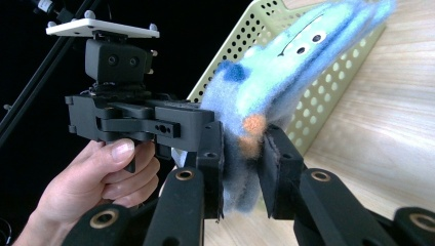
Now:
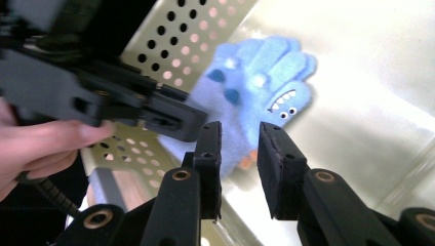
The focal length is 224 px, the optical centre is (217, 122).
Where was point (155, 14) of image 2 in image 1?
[202, 78]
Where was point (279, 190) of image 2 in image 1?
on the gripper
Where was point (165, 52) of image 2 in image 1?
hidden
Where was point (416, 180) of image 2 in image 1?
[323, 129]
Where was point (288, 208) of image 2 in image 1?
on the gripper
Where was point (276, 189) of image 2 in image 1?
on the gripper
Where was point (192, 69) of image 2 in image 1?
hidden
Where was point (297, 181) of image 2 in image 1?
on the gripper
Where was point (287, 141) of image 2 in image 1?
on the gripper
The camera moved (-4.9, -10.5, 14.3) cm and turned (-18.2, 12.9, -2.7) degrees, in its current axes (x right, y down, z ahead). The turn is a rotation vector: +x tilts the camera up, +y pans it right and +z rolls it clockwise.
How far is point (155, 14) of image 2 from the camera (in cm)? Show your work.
Same point in image 1: (202, 78)
Lens distortion: small
Without the rotation = (202, 78) rotated by (18.2, -12.9, 2.7) degrees = (148, -10)
Disparity in y = -10 - 14 = -24 px
Pixels from centre = -10 - 122 = -132 px
Depth = (focal length * move down - pixels from centre * move ahead) / disparity = (224 * (-10.5) - (-132) * 14.3) / (-24) = (-2352 - (-1887.6)) / (-24) = -464.4 / (-24) = 19.3 cm
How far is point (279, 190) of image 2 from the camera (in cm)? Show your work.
Same point in image 1: it moves with the camera, so can't triangulate
Depth ≈ 7.2 cm
